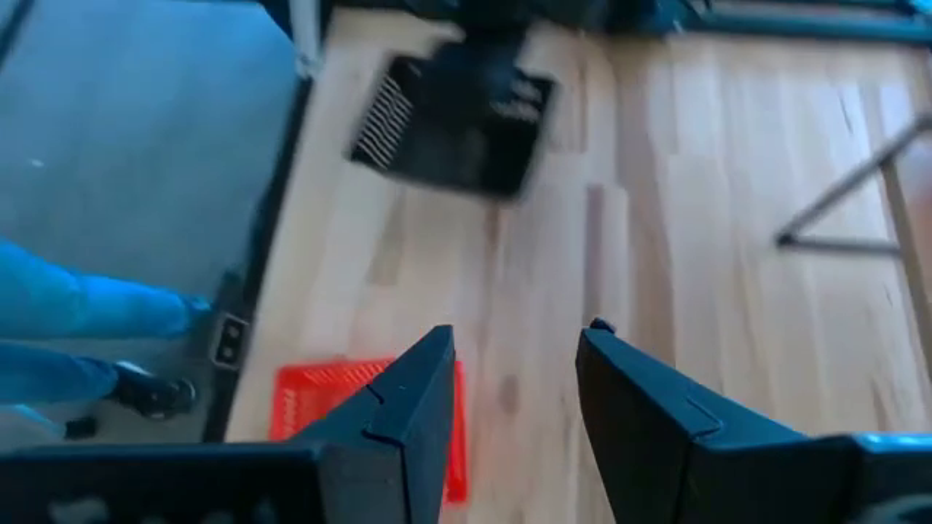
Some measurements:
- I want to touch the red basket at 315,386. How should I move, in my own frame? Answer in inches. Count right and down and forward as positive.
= (-6.0, 7.7, 10.2)
